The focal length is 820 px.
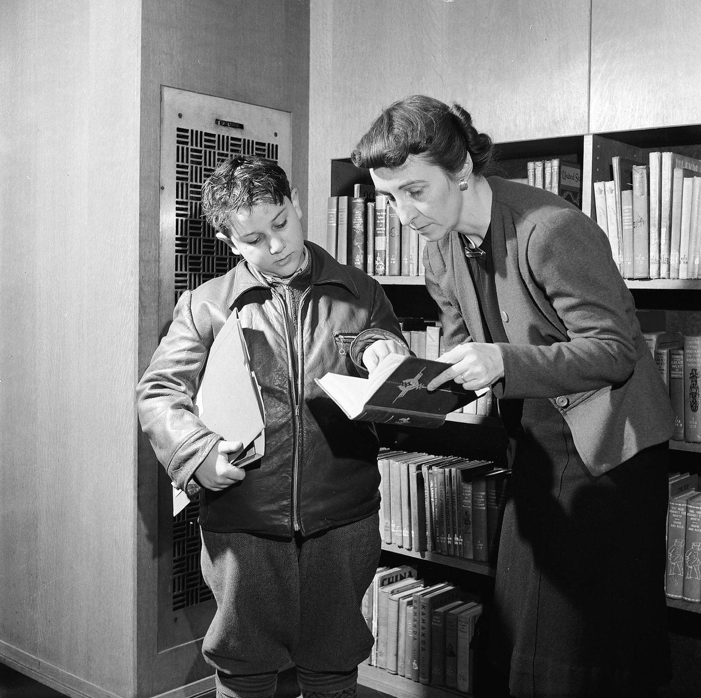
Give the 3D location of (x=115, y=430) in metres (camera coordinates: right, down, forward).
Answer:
(-0.72, 0.25, 2.49)

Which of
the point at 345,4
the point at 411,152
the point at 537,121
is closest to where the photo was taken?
the point at 411,152

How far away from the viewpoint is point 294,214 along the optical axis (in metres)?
1.96

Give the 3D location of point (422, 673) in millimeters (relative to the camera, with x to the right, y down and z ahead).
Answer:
(229, 1032, 2605)

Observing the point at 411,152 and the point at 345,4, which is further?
the point at 345,4

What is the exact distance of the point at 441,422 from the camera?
1.58 meters

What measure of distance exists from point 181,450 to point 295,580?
0.42 metres

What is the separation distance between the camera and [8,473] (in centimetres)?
290

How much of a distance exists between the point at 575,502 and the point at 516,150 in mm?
1243

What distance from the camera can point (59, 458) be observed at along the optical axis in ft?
8.84

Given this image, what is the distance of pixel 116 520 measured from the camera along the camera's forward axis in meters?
2.50

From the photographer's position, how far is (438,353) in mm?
2570

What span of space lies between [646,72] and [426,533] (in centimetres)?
148

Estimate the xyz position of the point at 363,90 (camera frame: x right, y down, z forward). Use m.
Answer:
(0.04, -0.86, 2.71)

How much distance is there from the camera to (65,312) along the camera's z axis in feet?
8.70

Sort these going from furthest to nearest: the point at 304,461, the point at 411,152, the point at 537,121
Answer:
the point at 537,121, the point at 304,461, the point at 411,152

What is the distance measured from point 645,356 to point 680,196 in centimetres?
66

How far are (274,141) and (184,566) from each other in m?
1.44

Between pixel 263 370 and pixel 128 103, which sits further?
pixel 128 103

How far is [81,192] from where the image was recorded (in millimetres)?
2572

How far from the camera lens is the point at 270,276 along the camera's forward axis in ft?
6.55

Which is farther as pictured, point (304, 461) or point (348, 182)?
point (348, 182)

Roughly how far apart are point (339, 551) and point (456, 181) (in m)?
0.91
